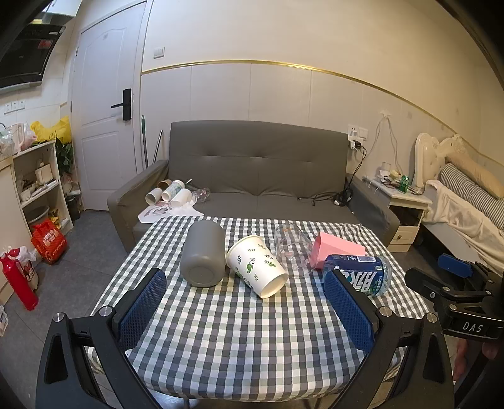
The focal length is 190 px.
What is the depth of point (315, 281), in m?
0.31
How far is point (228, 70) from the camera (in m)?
0.99
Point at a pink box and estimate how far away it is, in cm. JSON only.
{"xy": [326, 244], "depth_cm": 30.9}
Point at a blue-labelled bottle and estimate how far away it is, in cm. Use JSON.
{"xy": [370, 273], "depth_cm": 23.7}
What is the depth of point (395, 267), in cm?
32.4
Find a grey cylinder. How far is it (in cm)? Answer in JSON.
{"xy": [203, 253], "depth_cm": 27.0}
